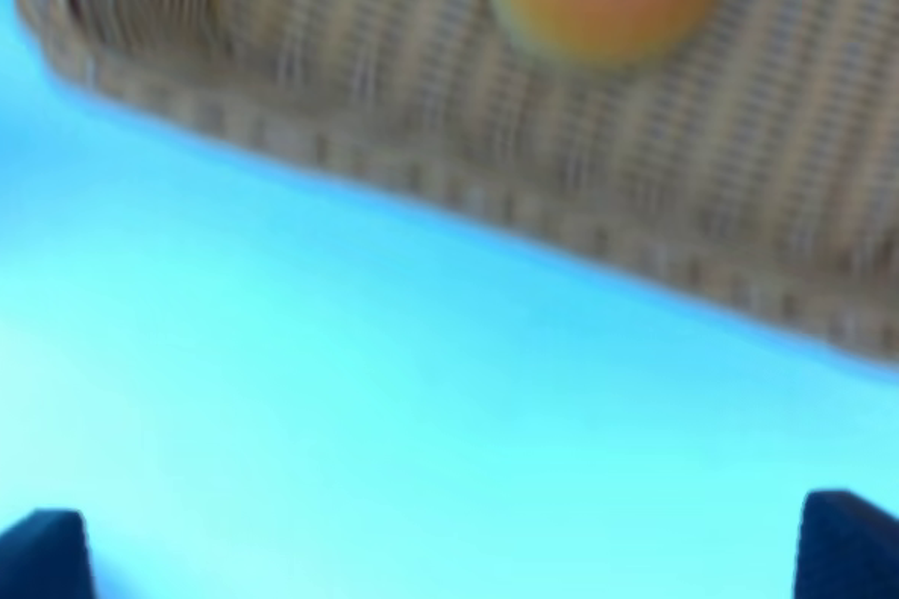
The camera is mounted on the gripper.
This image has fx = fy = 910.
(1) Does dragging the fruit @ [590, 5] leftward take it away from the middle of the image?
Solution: no
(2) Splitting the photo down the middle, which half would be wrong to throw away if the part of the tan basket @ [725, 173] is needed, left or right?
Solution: right
